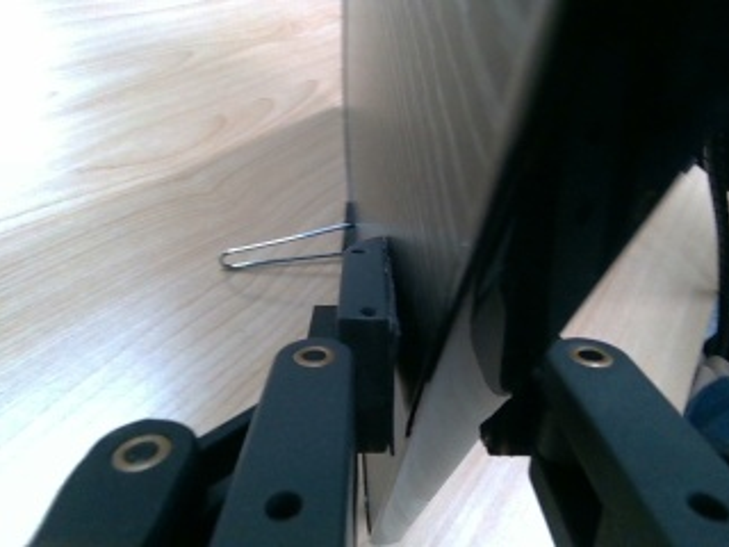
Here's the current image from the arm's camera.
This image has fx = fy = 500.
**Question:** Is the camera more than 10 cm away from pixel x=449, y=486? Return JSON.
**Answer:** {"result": true}

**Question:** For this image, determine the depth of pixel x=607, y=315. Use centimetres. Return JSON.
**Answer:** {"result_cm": 35.5}

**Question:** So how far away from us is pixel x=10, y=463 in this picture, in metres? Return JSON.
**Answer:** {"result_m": 0.187}

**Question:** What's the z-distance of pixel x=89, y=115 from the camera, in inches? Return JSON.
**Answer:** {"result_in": 11.4}

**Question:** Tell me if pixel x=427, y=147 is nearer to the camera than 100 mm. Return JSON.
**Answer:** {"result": true}

